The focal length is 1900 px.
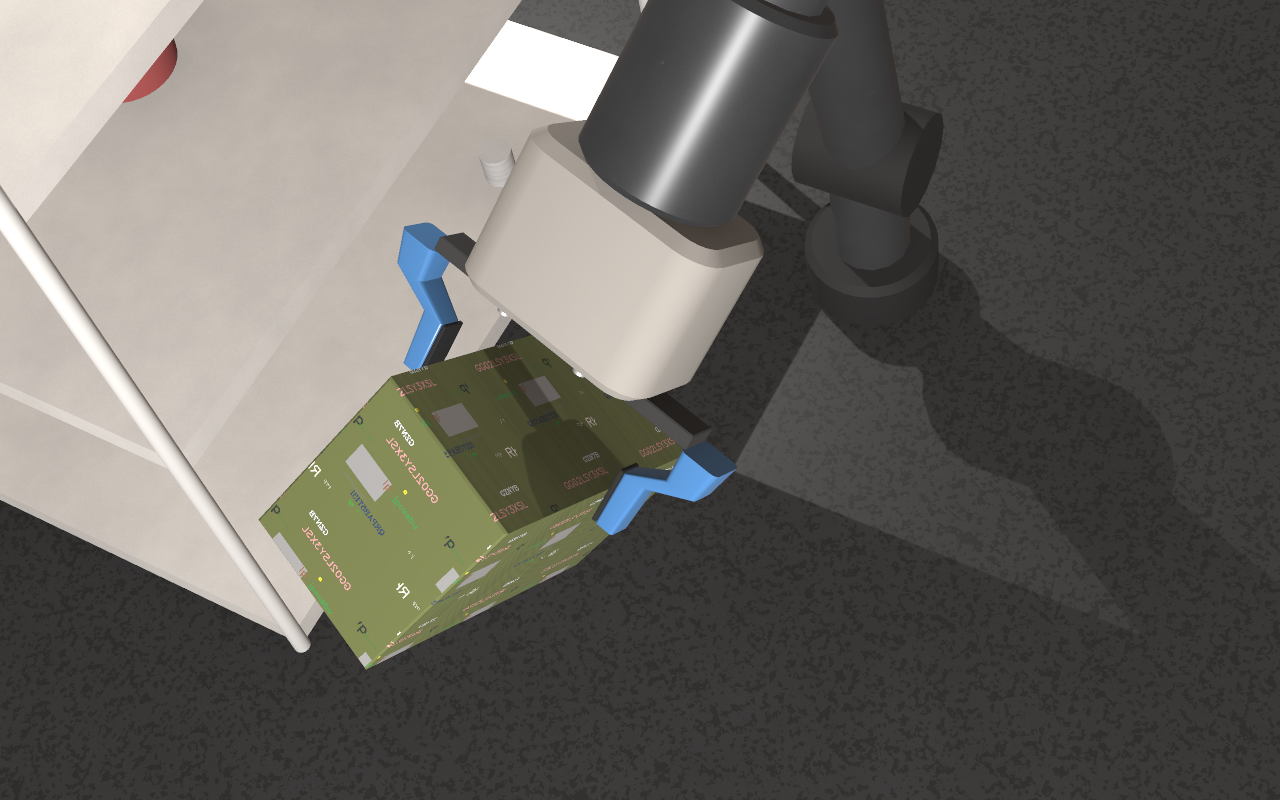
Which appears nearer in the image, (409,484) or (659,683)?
(409,484)

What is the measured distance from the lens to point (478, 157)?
109.6 cm

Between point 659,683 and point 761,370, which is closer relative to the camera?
point 659,683

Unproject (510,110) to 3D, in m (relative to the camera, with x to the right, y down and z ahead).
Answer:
(-0.076, -0.170, 1.111)

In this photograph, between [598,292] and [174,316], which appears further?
[174,316]

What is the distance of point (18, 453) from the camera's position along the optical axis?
1031mm

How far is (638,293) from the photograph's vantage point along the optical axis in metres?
0.597

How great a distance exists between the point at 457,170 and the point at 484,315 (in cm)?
10.4

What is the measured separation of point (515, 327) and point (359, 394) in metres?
0.094

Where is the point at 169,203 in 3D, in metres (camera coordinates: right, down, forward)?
(-0.217, -0.091, 0.874)

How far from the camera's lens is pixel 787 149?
1.089m

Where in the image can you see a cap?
(496, 160)

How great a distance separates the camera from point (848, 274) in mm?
997

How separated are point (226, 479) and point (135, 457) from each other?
0.181 feet

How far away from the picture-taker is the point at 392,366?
1.029m

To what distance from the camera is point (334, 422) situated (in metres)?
1.015

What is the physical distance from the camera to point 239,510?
3.262 ft

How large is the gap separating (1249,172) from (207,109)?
0.558 meters
